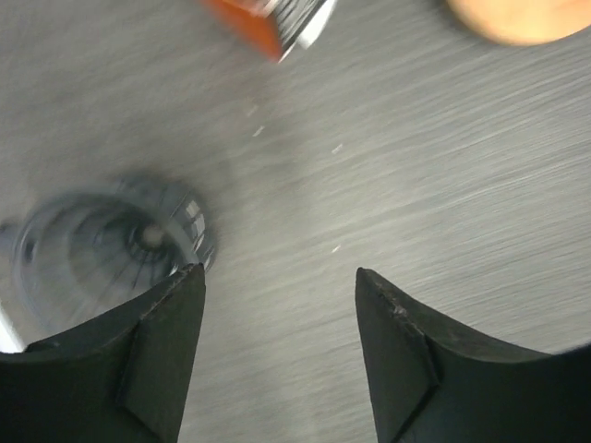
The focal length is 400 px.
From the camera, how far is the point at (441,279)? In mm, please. The depth is 307 mm.
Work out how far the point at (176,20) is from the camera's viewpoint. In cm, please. The point at (176,20) sits about 25.7 cm away.
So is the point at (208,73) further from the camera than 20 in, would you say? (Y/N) N.
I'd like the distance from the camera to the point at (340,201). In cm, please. It's about 29.0 cm away.
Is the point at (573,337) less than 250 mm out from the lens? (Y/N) N.
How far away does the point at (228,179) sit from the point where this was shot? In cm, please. Its depth is about 28.5 cm.
